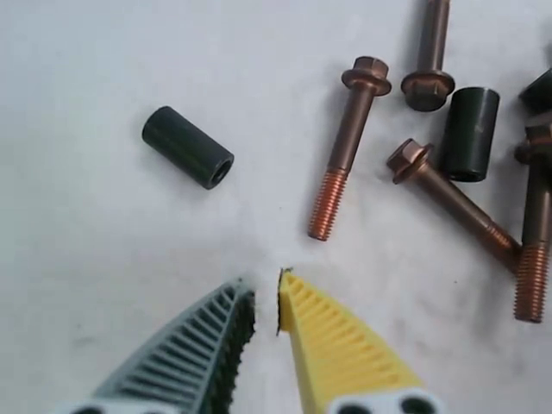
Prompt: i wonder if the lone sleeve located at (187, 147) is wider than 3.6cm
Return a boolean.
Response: False

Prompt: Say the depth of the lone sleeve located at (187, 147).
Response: The depth is 16cm.

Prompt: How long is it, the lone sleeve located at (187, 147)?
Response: Probably 4cm.

